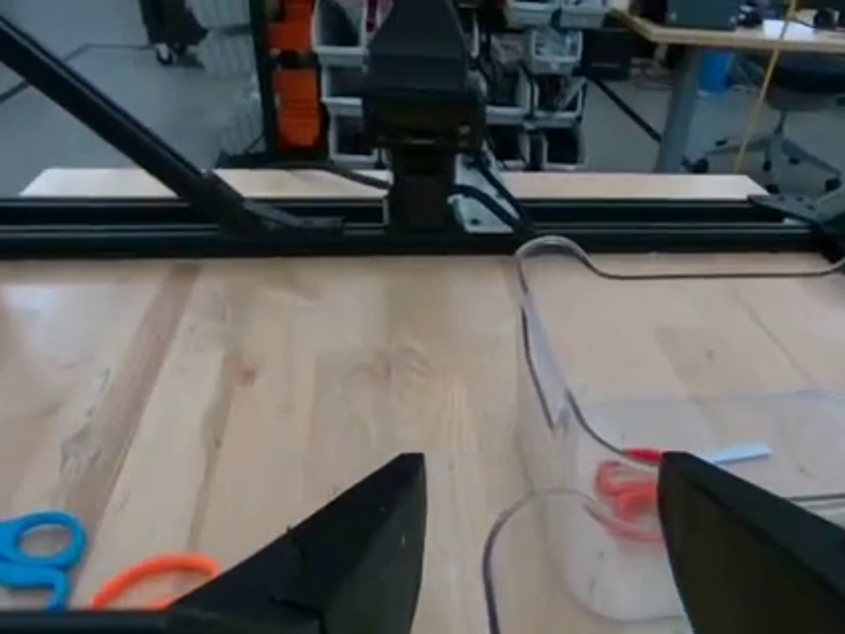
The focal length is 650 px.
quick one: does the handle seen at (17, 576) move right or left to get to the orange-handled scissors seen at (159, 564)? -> Right
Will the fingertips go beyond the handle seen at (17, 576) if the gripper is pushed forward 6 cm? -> No
